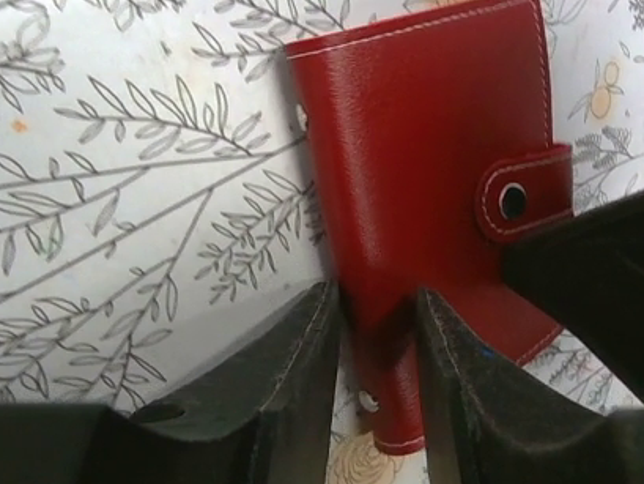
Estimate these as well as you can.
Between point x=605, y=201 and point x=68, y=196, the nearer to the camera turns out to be point x=68, y=196.
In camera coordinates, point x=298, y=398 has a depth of 9 centimeters.
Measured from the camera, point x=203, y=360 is 14 centimeters away.
